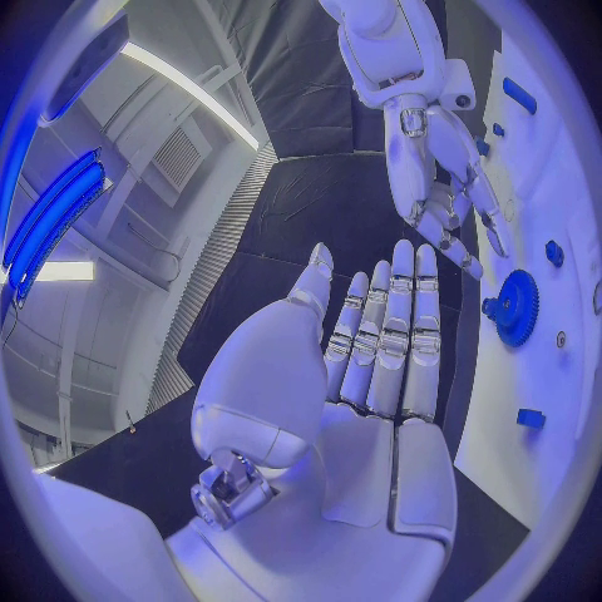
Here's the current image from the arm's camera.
* **the spot at pixel column 266, row 146 depth (from camera):** 1.742 m
* **distance camera to the spot at pixel column 373, row 171:** 0.903 m
* **farthest of the spot at pixel column 201, row 302 and the spot at pixel column 365, row 183:** the spot at pixel column 201, row 302
* **foreground pick, the spot at pixel column 228, row 285 vs the spot at pixel column 255, row 147:** the spot at pixel column 228, row 285
